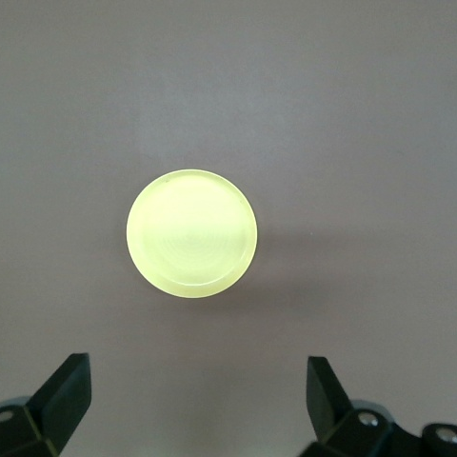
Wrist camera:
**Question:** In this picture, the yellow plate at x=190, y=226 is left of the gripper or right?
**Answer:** left

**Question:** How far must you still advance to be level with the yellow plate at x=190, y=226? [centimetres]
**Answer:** 37.9

